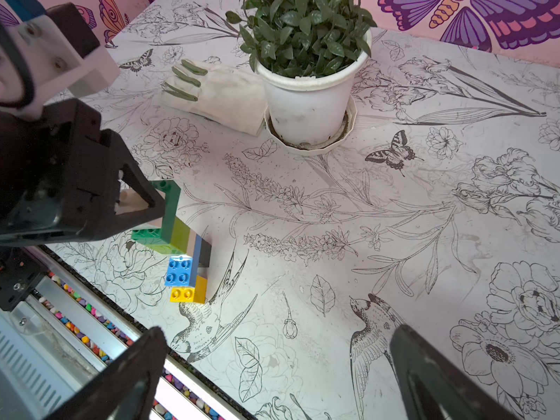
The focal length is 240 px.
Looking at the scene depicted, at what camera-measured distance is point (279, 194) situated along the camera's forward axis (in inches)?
15.47

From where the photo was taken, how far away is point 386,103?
17.59 inches

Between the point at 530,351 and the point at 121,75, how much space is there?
2.792 feet

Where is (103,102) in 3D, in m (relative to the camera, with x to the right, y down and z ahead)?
(-0.392, -0.224, 0.516)

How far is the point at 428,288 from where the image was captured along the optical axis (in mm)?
321

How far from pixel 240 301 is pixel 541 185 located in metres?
0.478

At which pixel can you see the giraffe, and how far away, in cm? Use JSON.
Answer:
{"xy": [180, 270], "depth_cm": 29.8}

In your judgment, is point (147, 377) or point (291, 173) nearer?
point (147, 377)

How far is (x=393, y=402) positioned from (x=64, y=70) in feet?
1.382

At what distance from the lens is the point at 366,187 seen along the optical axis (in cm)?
38.4

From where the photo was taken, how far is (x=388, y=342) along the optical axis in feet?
0.990

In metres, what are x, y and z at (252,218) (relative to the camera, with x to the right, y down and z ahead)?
(-0.044, 0.012, 0.381)

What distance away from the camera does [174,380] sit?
1.007 ft

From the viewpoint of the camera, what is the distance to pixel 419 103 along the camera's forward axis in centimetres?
44.0

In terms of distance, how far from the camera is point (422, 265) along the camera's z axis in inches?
13.09

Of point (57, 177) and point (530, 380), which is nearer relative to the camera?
point (57, 177)

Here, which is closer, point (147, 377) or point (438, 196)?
point (147, 377)

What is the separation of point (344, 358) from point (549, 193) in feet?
1.247
